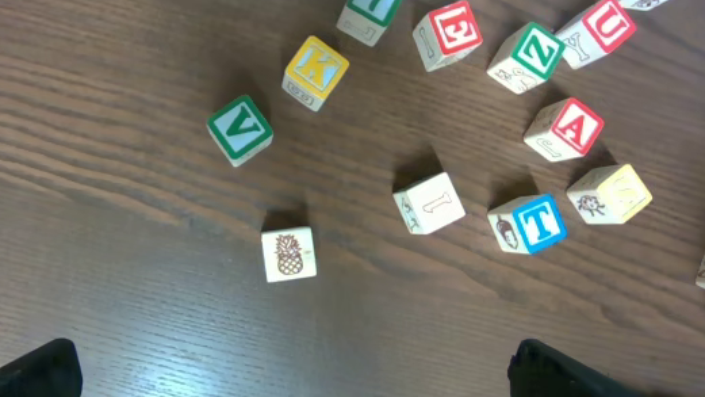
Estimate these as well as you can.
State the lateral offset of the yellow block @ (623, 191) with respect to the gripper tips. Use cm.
right by 22.0 cm
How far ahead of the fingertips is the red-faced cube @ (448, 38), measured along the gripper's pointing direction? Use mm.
228 mm
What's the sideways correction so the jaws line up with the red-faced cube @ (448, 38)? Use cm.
right by 10.0 cm
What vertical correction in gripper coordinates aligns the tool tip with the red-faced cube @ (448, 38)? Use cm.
up by 4.8 cm
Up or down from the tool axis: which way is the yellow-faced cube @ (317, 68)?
up
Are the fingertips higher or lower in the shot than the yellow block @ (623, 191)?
lower
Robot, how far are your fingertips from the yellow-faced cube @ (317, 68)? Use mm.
212 mm
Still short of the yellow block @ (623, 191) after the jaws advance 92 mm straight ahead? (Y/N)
Y
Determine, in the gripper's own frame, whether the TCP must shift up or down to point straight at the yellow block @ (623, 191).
down
